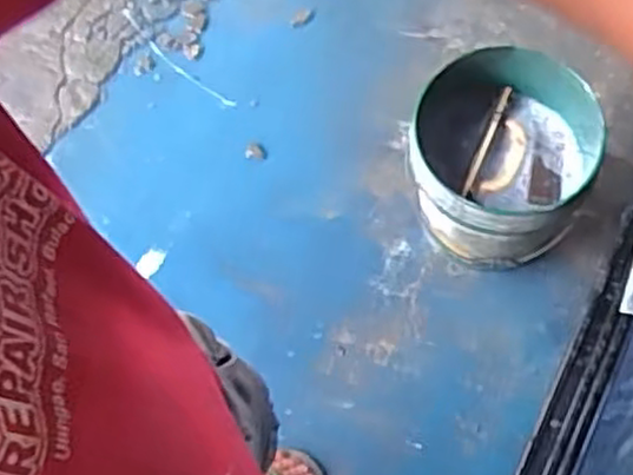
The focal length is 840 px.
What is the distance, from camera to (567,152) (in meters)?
1.441

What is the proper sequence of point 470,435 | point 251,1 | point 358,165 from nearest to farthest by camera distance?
1. point 470,435
2. point 358,165
3. point 251,1

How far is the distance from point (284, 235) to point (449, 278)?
0.336 meters

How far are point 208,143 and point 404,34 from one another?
519 mm

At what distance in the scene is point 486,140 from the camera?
1447 millimetres

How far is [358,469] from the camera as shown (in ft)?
4.896

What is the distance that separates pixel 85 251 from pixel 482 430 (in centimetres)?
128.5

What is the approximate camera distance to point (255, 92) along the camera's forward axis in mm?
1777

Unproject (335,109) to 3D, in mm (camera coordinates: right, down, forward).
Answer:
(40, -275, 1791)

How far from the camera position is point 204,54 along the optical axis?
185.2 centimetres

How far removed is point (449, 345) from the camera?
1.541 meters

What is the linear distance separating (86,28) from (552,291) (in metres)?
1.172

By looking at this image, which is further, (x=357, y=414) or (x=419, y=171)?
(x=357, y=414)

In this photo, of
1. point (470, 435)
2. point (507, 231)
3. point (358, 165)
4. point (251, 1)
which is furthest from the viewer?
point (251, 1)

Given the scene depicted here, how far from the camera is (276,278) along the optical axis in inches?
64.49

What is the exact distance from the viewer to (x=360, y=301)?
5.225 ft

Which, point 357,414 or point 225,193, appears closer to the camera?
point 357,414

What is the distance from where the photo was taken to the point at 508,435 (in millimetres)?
1502

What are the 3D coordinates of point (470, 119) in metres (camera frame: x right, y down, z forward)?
(0.279, -0.213, 1.500)

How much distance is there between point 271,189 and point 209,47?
1.253 ft

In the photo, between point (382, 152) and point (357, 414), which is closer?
point (357, 414)

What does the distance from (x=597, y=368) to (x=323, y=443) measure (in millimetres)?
545

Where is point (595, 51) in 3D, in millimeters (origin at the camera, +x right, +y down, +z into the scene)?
(578, -385, 1694)
